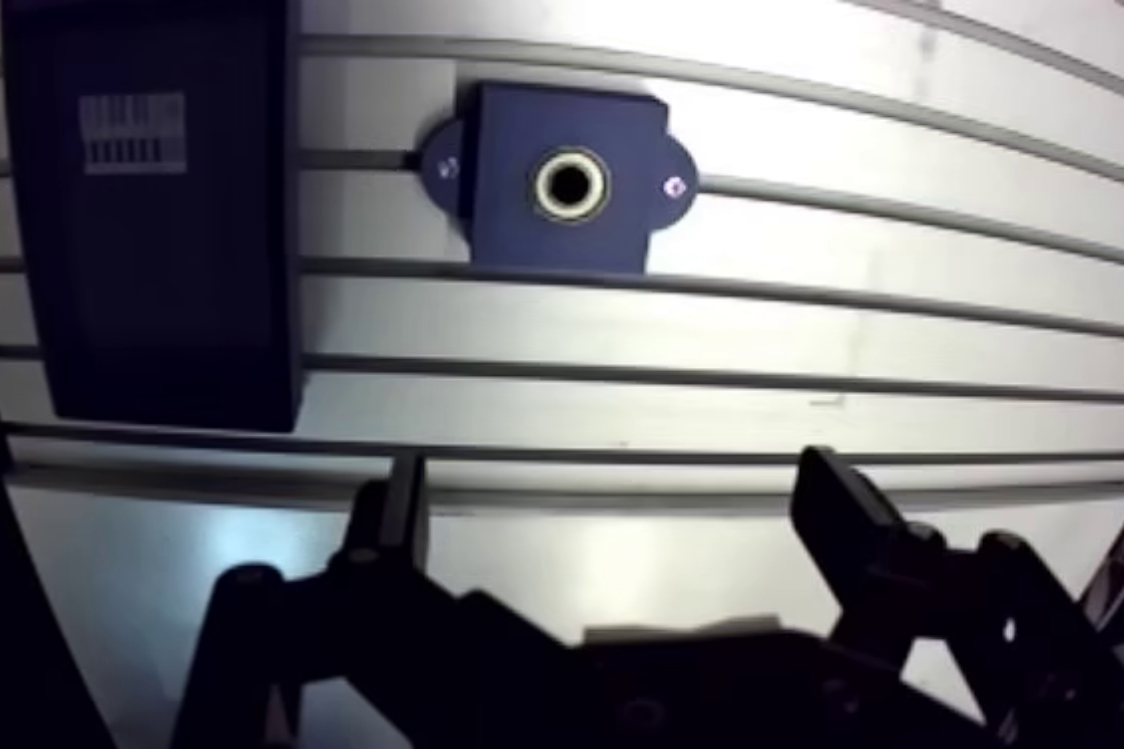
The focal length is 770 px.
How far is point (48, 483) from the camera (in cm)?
38.5
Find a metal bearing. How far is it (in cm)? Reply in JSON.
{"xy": [570, 184], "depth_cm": 29.8}
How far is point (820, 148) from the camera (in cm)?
31.4
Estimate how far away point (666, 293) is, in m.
0.351
